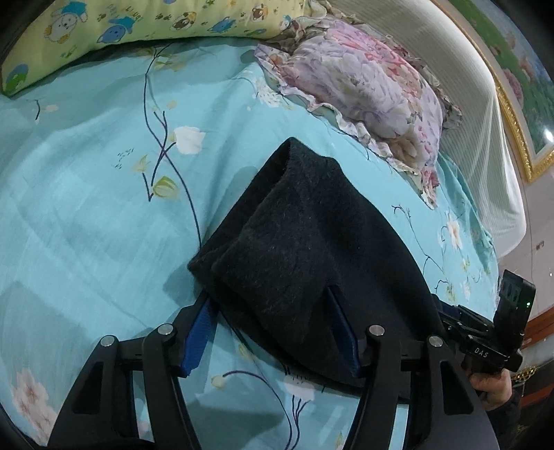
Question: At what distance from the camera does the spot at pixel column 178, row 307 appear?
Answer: 9.5cm

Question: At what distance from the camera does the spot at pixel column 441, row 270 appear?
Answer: 28.4cm

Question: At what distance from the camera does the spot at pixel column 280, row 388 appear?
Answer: 10.0cm

